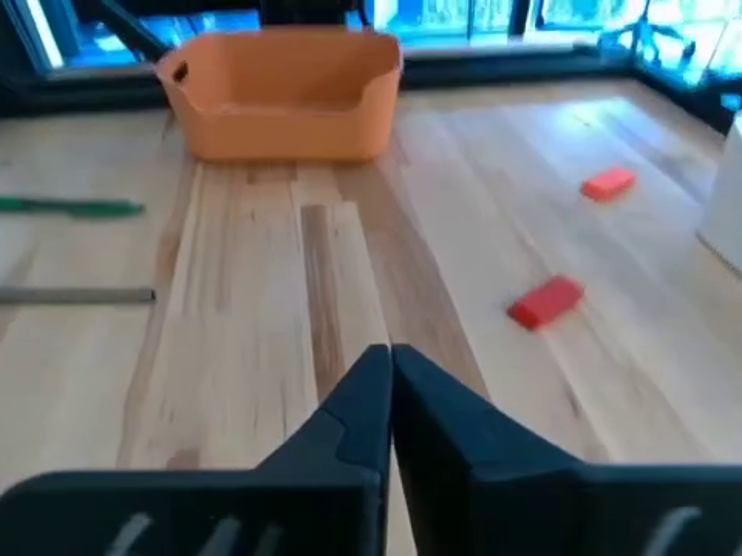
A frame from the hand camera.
the orange bin width ... 18 centimeters.
depth reading for the orange bin ... 52 centimeters.
